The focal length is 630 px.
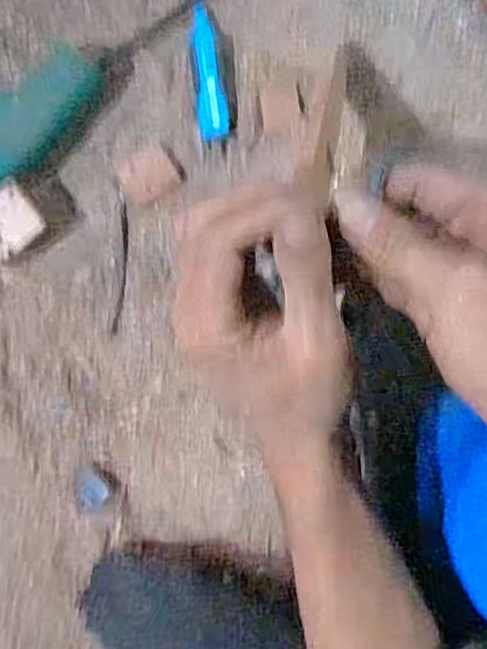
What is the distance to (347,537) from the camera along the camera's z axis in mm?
303

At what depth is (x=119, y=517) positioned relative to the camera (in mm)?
499

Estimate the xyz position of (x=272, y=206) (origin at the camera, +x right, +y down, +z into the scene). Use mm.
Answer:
(12, -48, 252)

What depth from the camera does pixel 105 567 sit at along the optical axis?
0.50 m

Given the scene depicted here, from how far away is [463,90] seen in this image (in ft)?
1.53

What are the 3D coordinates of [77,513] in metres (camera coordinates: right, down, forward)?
(-0.121, 0.139, 0.500)

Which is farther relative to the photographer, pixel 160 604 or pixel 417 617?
pixel 160 604

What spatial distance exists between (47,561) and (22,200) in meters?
0.27

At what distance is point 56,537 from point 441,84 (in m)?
0.45

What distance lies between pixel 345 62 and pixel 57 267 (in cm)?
26.9

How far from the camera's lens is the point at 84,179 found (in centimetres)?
49.3

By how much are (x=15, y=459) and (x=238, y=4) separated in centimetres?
38.8

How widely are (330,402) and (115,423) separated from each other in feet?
0.86

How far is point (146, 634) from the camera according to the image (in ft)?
1.65

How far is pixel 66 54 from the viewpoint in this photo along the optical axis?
491mm

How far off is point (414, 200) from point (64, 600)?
1.345 ft

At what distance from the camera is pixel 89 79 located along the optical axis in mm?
490

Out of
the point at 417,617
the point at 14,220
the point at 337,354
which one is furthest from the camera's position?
the point at 14,220

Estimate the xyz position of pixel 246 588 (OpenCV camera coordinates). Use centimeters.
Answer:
(0.5, 19.5, 49.2)

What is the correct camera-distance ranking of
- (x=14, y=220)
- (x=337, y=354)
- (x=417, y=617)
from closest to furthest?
(x=337, y=354) → (x=417, y=617) → (x=14, y=220)

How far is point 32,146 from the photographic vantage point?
19.11 inches

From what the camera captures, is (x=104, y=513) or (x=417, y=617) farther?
(x=104, y=513)

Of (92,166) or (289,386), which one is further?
(92,166)
